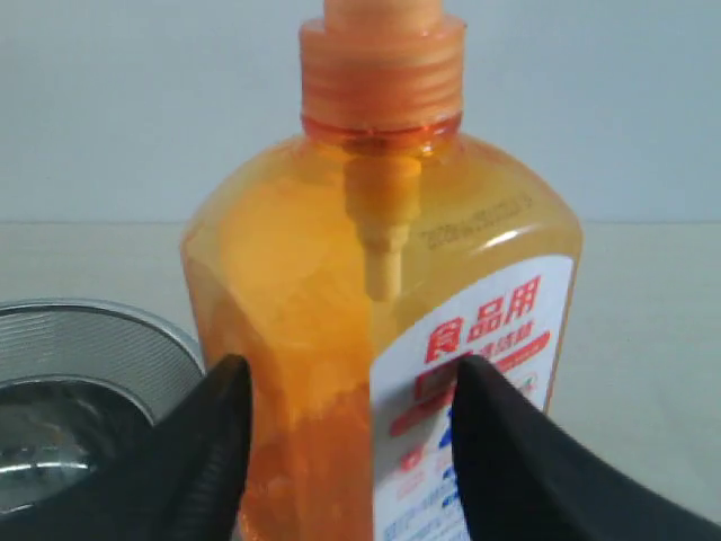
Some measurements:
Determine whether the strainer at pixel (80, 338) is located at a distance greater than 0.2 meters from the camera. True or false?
true

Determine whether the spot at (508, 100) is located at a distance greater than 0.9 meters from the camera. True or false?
false

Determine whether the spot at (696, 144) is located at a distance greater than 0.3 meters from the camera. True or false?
true

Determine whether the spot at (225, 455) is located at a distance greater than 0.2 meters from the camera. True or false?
false

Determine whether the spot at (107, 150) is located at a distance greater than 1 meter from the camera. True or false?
false

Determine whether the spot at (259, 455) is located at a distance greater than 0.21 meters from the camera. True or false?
false

